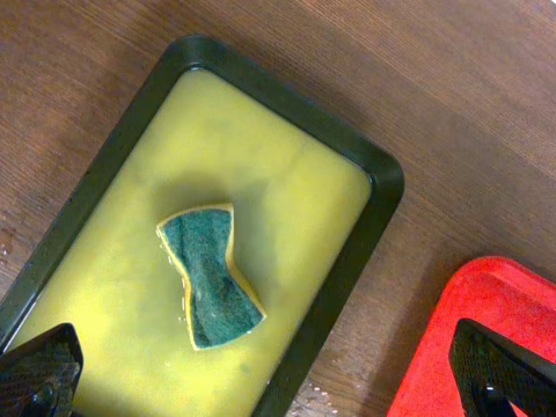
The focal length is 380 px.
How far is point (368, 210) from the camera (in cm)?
28.9
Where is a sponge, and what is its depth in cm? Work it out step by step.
Location: (225, 312)
Edge pixels: (191, 208), (232, 340)
Apparent span = √((232 - 191)² + (340 - 208)²) = 138 px
True span ≈ 9.1 cm
Depth = focal length · true span / apparent span = 380 · 9.1 / 138 = 25.1 cm
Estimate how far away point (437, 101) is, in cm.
32.0
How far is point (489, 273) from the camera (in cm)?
31.7
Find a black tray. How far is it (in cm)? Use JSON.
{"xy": [196, 51], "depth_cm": 26.1}
